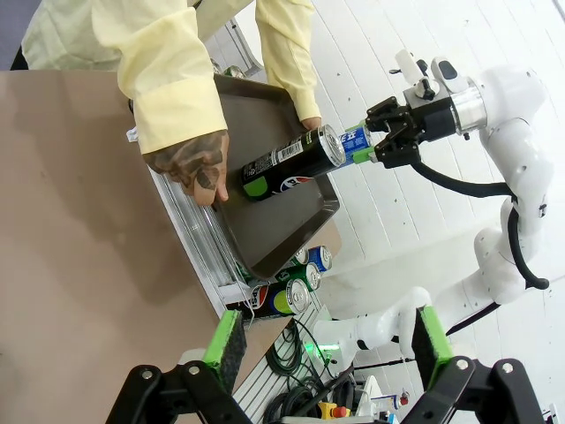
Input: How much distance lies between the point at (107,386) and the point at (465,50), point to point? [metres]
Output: 2.066
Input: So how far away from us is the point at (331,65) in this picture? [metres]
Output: 1.814
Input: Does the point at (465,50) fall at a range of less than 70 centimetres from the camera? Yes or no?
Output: No.
